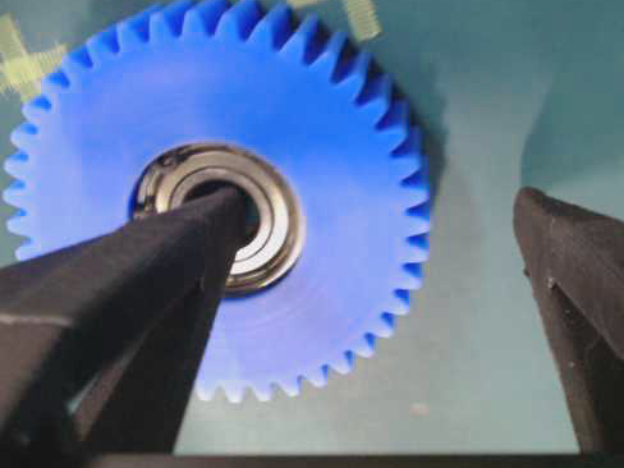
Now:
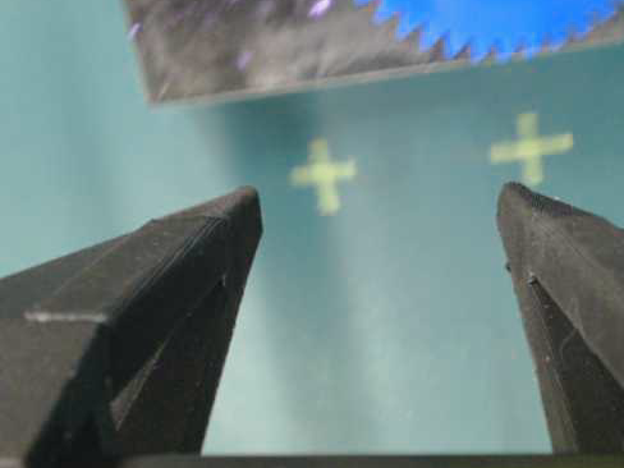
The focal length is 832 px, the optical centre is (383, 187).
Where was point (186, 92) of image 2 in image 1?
out of view
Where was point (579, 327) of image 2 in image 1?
on the gripper
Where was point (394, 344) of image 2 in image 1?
hidden
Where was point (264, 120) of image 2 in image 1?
out of view
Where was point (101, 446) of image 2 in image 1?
on the gripper
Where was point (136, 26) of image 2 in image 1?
out of view
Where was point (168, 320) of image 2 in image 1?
on the gripper
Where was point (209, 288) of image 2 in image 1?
on the gripper
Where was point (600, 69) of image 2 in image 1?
out of view
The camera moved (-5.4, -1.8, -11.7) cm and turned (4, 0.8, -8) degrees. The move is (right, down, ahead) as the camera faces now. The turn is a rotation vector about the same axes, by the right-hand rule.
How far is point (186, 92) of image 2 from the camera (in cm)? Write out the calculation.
In image 1: out of view, so can't triangulate
Estimated depth ≈ 26.0 cm
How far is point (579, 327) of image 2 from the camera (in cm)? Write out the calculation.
In image 1: it moves with the camera, so can't triangulate
Estimated depth ≈ 11.8 cm
